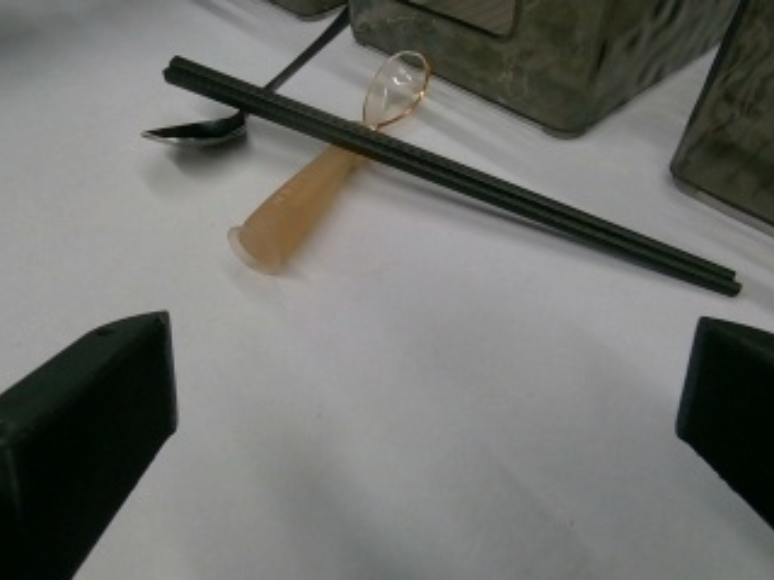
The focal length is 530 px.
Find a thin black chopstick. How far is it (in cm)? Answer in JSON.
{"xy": [185, 73], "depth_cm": 22.7}
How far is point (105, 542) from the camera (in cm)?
13.0
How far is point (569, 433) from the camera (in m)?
0.136
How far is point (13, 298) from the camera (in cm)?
18.9
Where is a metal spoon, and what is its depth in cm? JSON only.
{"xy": [206, 134], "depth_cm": 22.7}
